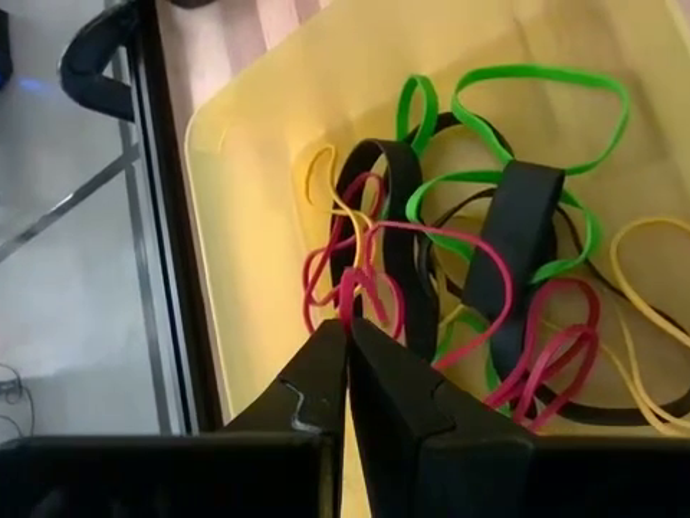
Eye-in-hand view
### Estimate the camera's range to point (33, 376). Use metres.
Looks like 2.230 metres.

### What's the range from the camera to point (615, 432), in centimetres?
The depth is 17.1 centimetres.

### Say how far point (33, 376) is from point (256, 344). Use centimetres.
Straight line: 258.0 centimetres.

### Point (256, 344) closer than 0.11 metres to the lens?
No

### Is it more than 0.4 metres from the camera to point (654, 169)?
No

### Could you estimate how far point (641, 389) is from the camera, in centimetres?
I'd estimate 16.9 centimetres.

